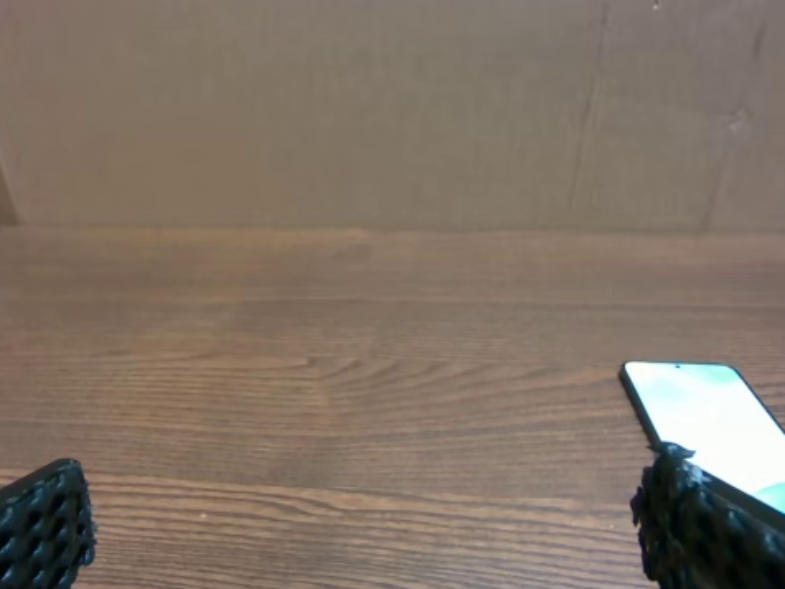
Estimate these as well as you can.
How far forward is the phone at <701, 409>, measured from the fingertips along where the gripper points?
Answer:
About 19.3 centimetres along the axis.
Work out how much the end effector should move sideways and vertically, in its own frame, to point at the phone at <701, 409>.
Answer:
Aligning the claw with the phone at <701, 409> in the gripper's frame takes 21.7 centimetres to the right and 13.4 centimetres down.
